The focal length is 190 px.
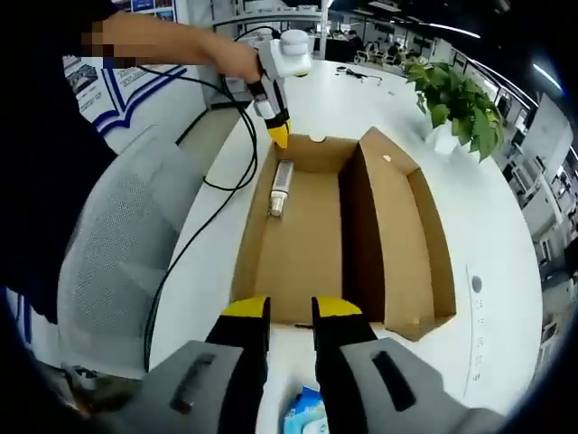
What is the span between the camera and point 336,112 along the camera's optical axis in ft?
1.803

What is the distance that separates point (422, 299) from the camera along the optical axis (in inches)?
7.59

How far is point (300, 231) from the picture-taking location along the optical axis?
303 mm

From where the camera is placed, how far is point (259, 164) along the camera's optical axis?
15.69 inches

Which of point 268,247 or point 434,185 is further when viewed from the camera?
point 434,185

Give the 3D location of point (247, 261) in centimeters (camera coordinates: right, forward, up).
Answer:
(-5.0, 22.0, -5.8)

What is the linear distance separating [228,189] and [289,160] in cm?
12.9

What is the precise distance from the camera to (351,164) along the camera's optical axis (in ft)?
1.095

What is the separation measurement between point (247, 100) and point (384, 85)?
1.801m

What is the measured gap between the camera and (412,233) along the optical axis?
249mm

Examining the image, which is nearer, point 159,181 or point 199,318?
point 199,318

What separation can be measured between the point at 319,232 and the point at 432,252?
20.3cm

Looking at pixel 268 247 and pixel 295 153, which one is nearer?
pixel 268 247

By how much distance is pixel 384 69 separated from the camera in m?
3.499

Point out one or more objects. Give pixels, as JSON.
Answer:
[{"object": "potted green plant", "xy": [455, 108]}]

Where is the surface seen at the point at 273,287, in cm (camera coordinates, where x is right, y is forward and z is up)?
(-2.3, 25.3, -10.3)

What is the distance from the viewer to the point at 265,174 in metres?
0.281

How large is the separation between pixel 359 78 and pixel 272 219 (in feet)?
3.511
